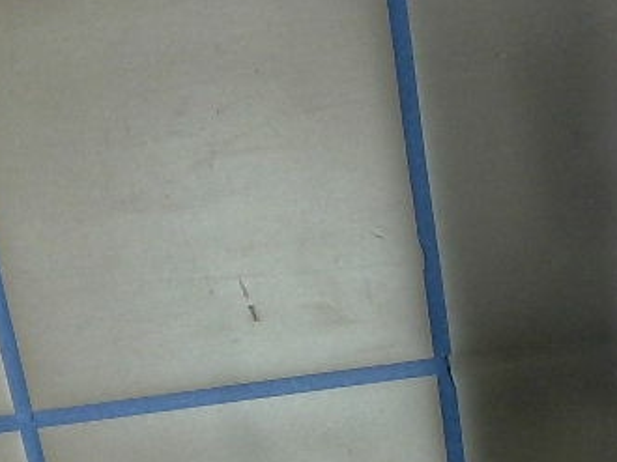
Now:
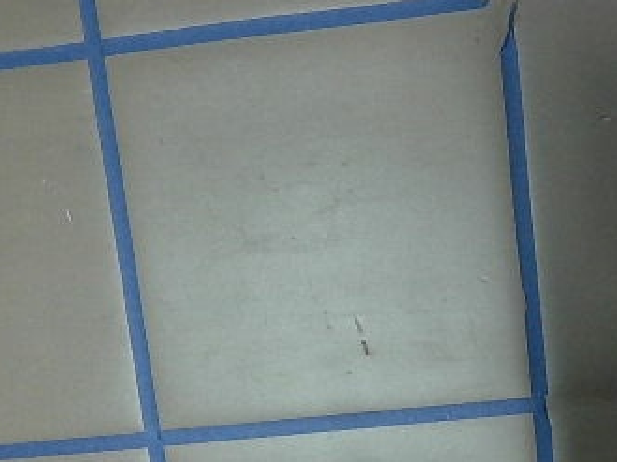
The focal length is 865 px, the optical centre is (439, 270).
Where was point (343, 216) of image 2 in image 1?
[220, 169]
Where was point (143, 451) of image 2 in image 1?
[15, 435]
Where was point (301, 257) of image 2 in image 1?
[177, 216]
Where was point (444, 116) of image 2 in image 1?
[326, 56]
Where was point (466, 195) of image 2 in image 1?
[355, 143]
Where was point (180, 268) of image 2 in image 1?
[42, 233]
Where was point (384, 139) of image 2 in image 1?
[261, 83]
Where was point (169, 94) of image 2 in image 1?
[15, 38]
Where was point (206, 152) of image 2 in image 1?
[62, 102]
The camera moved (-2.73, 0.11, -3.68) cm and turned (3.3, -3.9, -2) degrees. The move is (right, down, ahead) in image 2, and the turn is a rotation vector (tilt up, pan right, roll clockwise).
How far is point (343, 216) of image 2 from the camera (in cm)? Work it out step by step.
Same point in image 1: (220, 169)
Lens distortion: small
Without the rotation = (220, 169) rotated by (-3.3, 3.9, 2) degrees = (285, 214)
Parallax in x = 285 - 343 = -58 px
Pixels from centre = 285 - 439 = -154 px
Depth = (focal length * move right - pixels from centre * move ahead) / parallax = (865 * (-2.73) - (-154) * (-3.68)) / (-58) = (-2361.45 - 566.72) / (-58) = -2928.17 / (-58) = 50.5 cm
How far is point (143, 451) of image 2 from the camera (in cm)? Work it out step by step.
Same point in image 1: (15, 435)
Lens distortion: small
Without the rotation = (15, 435) rotated by (-3.3, 3.9, 2) degrees = (75, 468)
Parallax in x = 75 - 143 = -68 px
Pixels from centre = 75 - 439 = -364 px
Depth = (focal length * move right - pixels from centre * move ahead) / parallax = (865 * (-2.73) - (-364) * (-3.68)) / (-68) = (-2361.45 - 1339.52) / (-68) = -3700.97 / (-68) = 54.4 cm
